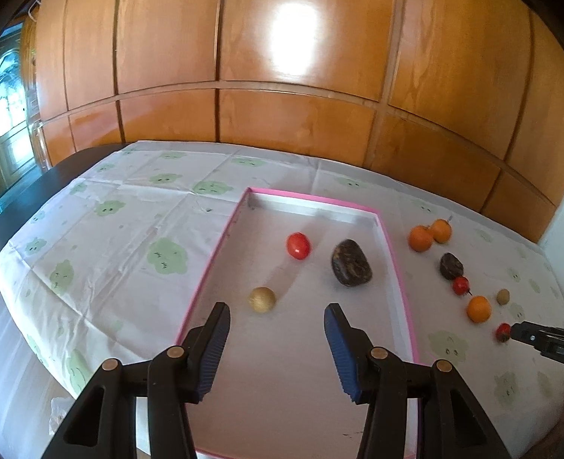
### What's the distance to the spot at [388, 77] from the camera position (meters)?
0.377 meters

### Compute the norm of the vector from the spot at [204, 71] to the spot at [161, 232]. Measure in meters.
0.432 meters

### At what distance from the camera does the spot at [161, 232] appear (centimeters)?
27.4 centimeters

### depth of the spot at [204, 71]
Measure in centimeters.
44.7 centimeters

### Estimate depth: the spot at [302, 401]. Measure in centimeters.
13.9 centimeters

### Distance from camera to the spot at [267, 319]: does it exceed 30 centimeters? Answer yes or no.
no

